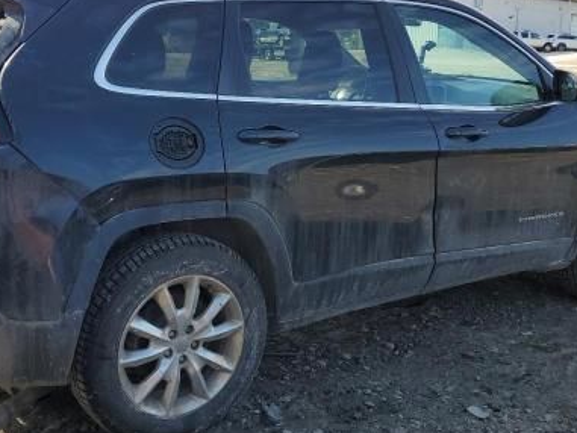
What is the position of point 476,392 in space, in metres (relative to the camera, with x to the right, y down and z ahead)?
(0.88, 0.83, 3.95)

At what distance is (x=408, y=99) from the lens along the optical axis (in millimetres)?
3935

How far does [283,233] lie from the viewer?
3.44 m

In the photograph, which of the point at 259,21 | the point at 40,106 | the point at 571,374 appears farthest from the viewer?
the point at 571,374

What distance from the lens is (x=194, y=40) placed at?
3.30 metres

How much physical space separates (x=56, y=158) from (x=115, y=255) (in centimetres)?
46

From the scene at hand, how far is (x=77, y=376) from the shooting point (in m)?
3.05

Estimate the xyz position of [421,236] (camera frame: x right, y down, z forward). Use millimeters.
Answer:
(638, 97, 3986)

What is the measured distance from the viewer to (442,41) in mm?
4360

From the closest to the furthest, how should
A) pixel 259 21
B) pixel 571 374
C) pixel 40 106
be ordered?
pixel 40 106 → pixel 259 21 → pixel 571 374

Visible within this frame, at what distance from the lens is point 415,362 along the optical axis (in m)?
4.25

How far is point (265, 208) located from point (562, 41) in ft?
210

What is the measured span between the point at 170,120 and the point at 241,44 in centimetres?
54

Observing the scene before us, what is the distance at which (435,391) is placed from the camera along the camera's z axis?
155 inches

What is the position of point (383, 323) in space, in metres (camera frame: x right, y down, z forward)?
(0.54, 0.61, 4.74)

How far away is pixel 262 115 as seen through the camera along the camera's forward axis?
11.0 ft

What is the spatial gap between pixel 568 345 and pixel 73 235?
9.65 feet

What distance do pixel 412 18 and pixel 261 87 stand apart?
3.58 feet

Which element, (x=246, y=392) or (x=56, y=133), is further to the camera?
(x=246, y=392)

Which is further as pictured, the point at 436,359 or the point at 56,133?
the point at 436,359

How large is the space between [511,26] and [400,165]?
2584 inches

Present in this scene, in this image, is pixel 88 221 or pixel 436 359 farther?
pixel 436 359

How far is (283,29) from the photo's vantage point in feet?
11.8
